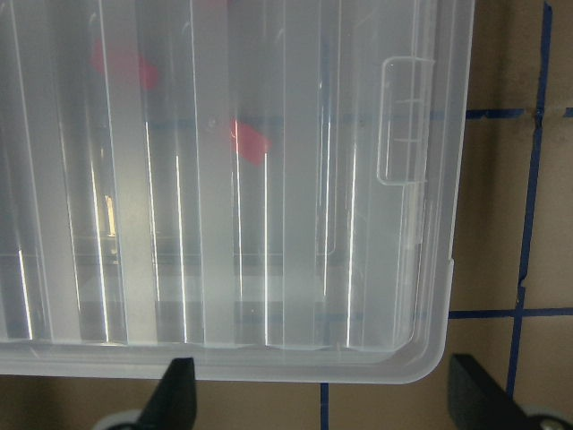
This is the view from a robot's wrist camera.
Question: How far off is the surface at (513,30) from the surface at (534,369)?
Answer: 16.1in.

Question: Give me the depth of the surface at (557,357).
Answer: 20.5in.

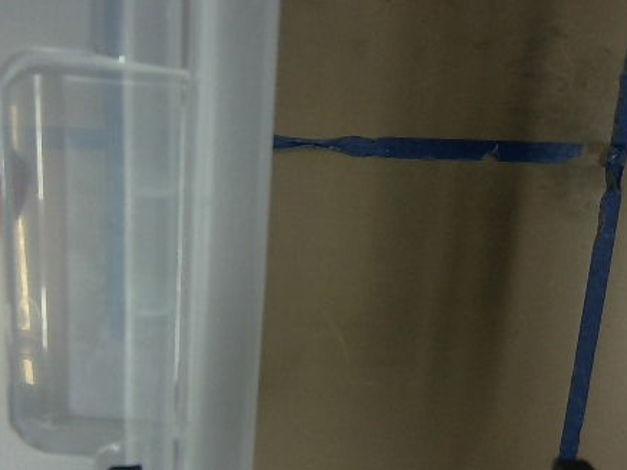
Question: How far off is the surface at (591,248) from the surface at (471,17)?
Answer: 5.0in.

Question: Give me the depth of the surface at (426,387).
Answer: 13.7in.

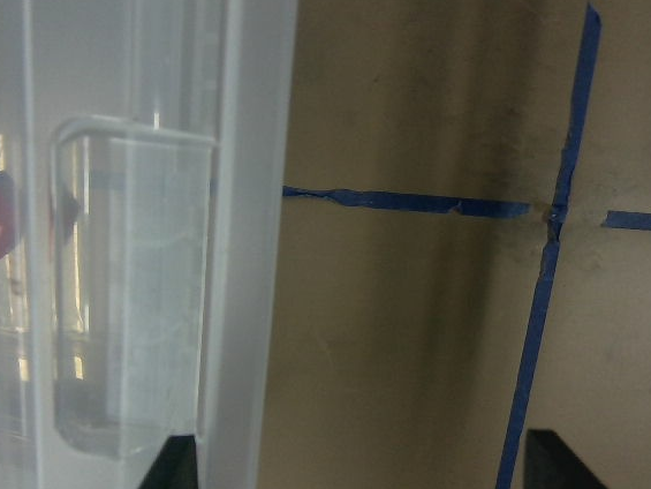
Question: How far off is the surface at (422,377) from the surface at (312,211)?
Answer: 5.0in.

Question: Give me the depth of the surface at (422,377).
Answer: 13.3in.

